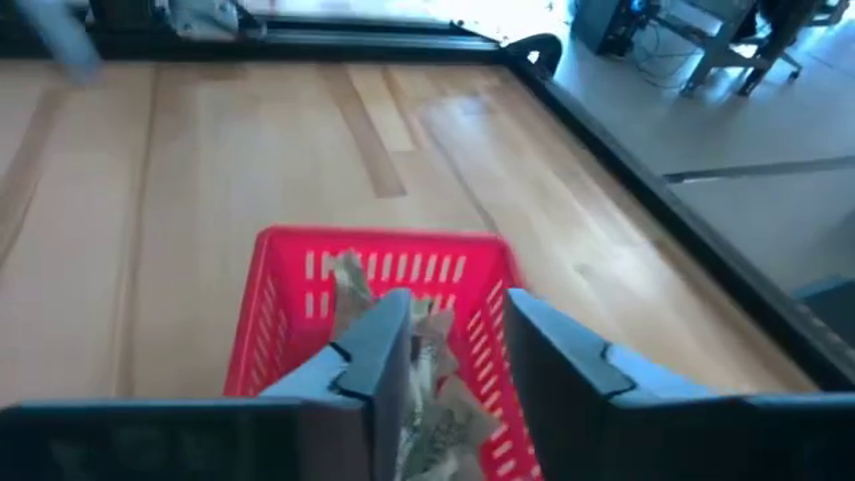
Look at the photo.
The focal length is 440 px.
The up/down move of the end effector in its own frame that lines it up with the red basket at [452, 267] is 3.0 centimetres down.
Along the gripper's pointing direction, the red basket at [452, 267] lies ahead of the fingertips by 9.4 centimetres.
